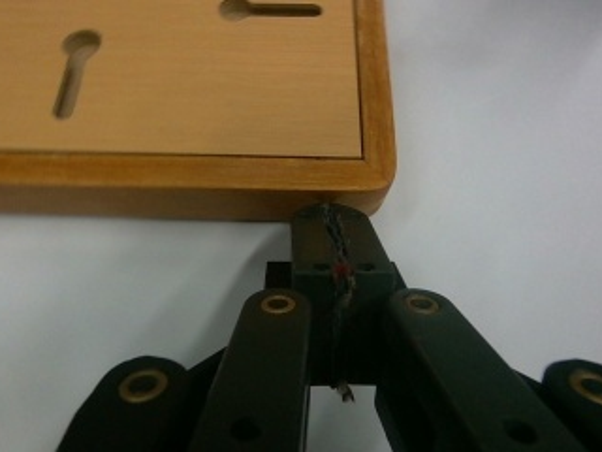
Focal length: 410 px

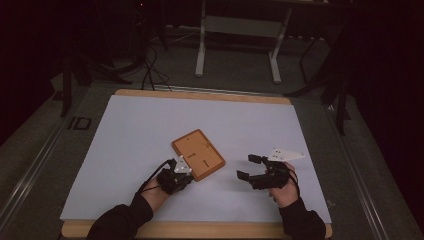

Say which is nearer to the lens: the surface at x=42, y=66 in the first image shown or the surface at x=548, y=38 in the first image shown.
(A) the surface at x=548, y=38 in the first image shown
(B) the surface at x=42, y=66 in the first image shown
(B)
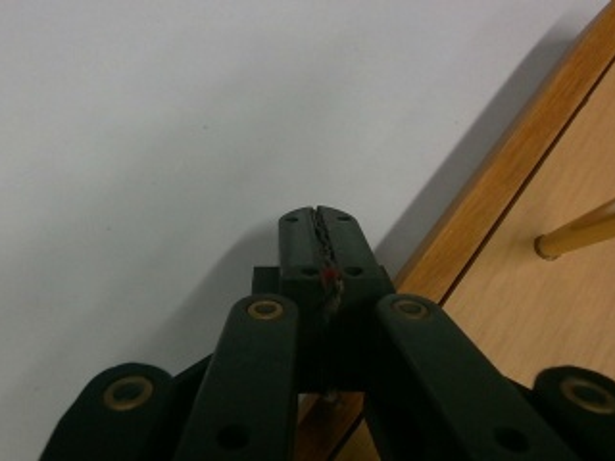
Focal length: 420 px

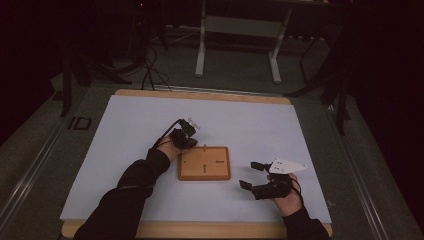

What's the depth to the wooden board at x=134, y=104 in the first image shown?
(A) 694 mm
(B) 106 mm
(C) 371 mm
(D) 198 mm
(B)
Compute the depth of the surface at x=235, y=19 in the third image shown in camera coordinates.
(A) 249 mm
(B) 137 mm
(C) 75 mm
(B)
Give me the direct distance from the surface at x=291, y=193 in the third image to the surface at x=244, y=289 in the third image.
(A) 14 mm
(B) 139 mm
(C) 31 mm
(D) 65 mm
(C)
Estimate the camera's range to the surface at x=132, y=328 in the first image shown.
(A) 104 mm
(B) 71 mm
(A)
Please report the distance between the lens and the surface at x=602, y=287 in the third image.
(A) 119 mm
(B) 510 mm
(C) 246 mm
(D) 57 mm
(A)
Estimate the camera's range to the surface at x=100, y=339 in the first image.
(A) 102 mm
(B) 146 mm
(A)
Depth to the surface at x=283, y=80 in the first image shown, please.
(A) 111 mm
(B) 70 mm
(A)
